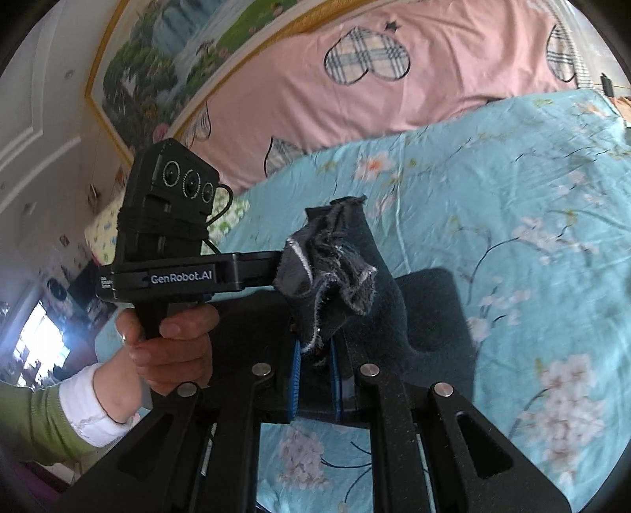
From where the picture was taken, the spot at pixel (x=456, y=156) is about 32.4 centimeters away.
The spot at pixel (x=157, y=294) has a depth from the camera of 9.9 centimeters.
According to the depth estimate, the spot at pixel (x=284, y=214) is 56.5 centimeters from the camera.
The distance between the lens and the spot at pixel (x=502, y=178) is 23.2 centimeters.
